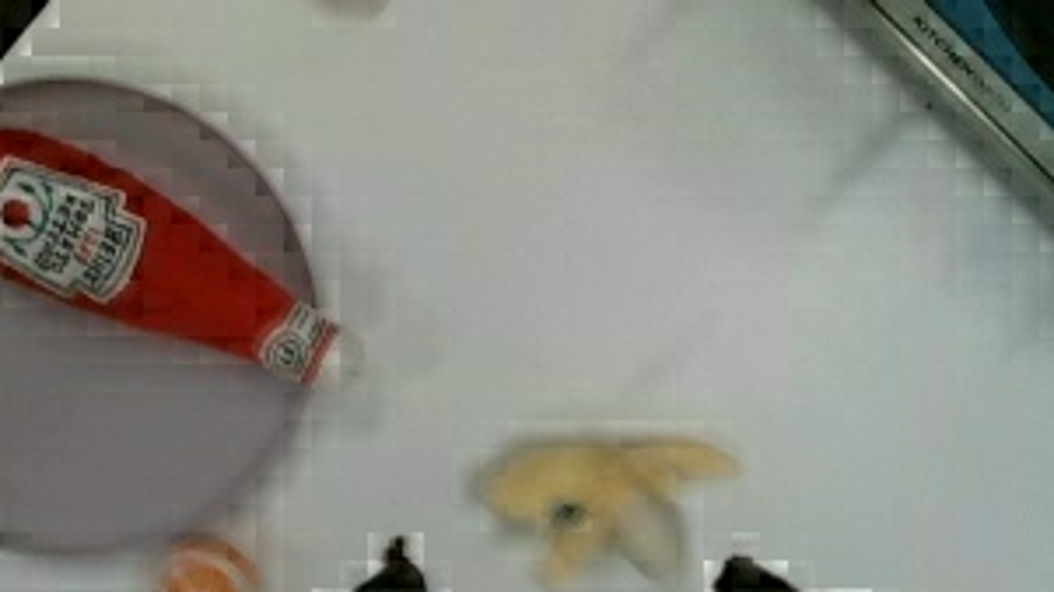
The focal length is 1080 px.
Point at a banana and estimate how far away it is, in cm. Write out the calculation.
Location: (604, 495)
Endpoints: (604, 436), (604, 558)
Apparent size = 558 − 436 = 122 px
True size ≈ 6.4 cm
Depth = focal length × true size ÷ apparent size = 1080 × 6.4 ÷ 122 = 56.7 cm
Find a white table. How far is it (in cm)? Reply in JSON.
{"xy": [695, 225], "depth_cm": 56.8}
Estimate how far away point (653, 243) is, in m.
0.567
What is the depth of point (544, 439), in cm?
56.8
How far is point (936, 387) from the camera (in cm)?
57.1
